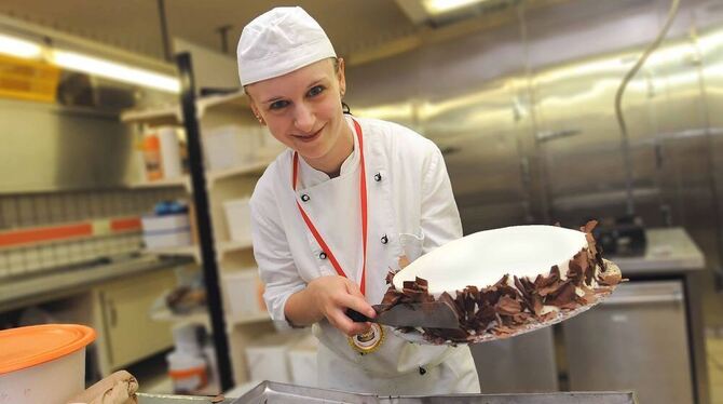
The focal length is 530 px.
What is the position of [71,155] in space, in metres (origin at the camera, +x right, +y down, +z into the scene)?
(-2.07, -0.34, 3.78)

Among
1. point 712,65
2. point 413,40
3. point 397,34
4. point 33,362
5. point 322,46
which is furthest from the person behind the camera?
point 712,65

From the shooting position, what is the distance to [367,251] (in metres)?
1.01

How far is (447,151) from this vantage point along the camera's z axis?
2572 millimetres

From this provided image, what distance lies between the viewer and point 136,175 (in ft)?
14.1

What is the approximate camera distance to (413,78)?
2922 millimetres

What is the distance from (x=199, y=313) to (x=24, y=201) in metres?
1.83

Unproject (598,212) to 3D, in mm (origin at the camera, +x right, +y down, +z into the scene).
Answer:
(1409, 61, 3143)

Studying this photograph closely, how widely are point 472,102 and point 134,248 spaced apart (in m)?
2.94

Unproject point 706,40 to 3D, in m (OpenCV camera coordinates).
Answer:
(1.87, -0.88, 2.87)

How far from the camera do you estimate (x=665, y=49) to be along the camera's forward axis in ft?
9.72

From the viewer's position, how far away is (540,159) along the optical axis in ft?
10.6

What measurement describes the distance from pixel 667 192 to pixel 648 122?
0.41 metres

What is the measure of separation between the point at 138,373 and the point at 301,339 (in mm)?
1940

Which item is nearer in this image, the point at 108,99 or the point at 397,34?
the point at 397,34

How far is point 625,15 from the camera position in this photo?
118 inches

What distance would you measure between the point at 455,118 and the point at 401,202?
7.60 ft

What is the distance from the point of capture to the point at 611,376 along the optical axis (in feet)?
6.52

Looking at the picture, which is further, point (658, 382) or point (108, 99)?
point (108, 99)

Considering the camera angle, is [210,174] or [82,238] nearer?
[210,174]

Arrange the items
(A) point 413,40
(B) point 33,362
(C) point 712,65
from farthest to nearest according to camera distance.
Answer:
(C) point 712,65
(A) point 413,40
(B) point 33,362

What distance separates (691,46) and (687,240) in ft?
4.14

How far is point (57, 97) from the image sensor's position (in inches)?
142
